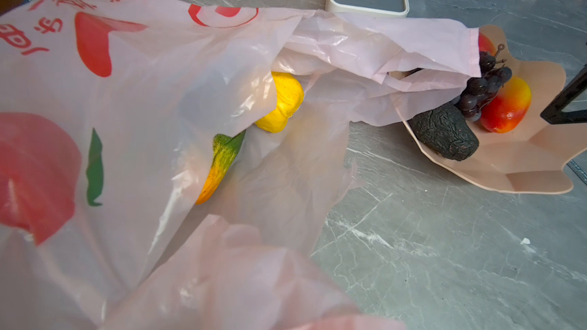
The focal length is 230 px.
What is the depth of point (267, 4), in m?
0.41
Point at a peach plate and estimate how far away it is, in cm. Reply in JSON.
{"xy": [517, 163], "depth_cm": 29.9}
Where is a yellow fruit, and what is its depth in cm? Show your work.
Position in the image: (272, 123)
Edges: (272, 132), (291, 74)
Size in the image = sqrt((291 - 272)^2 + (132 - 74)^2) = 61 px
Physical size: about 6.5 cm
Distance from the camera = focal length * physical size / size in the image = 230 * 6.5 / 61 = 24.5 cm
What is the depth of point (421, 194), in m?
0.29
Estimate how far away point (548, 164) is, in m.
0.28
